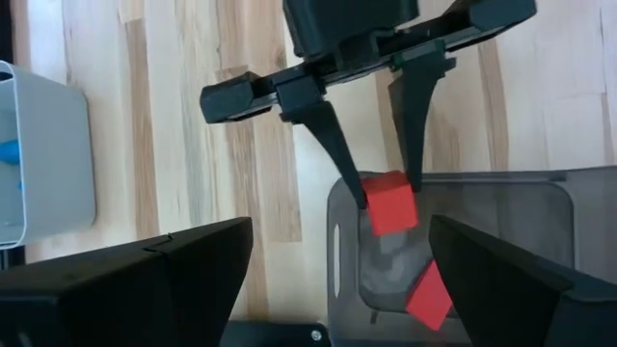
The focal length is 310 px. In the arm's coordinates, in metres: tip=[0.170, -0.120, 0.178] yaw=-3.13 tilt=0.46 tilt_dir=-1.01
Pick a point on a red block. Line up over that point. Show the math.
Red block: at (392, 213)
Going straight down, the gripper lands at: (374, 204)
Offset right in the picture ≈ 0.017 m
Offset up in the picture ≈ 0.000 m
Picture right, in the arm's axes = (cos(yaw), sin(yaw)) = (cos(-3.13), sin(-3.13)) = (-1.000, -0.012)
Picture up, in the arm's axes = (-sin(yaw), cos(yaw)) = (0.012, -1.000)
Move = offset right · picture right + offset up · picture up = 0.017 · (-1.000, -0.012) + 0.000 · (0.012, -1.000) = (-0.017, 0.000) m
Goal = tip + move = (0.170, -0.120) + (-0.017, 0.000) = (0.153, -0.120) m
Distance to move = √((-0.017)² + 0.000²) = 0.017 m
Already lined up (within 0.02 m)? 0.017 < 0.02, so yes
